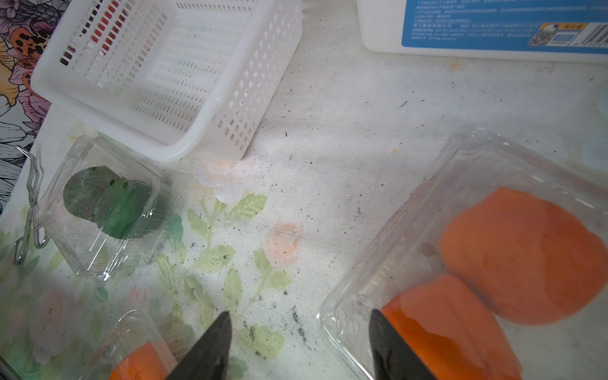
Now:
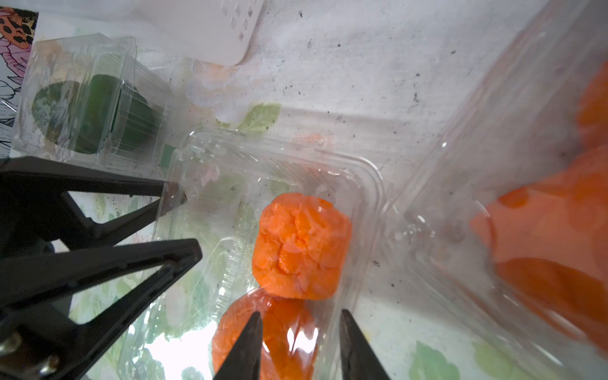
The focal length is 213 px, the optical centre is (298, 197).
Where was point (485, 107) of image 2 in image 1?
[399, 225]
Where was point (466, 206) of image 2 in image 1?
[387, 293]
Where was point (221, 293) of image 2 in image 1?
hidden
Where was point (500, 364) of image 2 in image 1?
out of view
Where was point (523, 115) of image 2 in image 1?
[420, 235]
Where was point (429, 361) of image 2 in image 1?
out of view
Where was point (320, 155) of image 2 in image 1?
[294, 240]
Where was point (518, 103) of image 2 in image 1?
[418, 226]
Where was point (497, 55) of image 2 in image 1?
[407, 192]
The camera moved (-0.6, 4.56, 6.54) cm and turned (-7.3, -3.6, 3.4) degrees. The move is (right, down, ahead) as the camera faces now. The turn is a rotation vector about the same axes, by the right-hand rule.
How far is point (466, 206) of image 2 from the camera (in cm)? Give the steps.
Match in image 1: (387, 293)
Lens distortion: small, but non-square pixels can throw off triangulation
Depth by eye ≈ 13.0 cm
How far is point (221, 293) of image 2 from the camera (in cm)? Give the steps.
Match in image 1: hidden, so can't triangulate
Depth by eye ≈ 19.5 cm
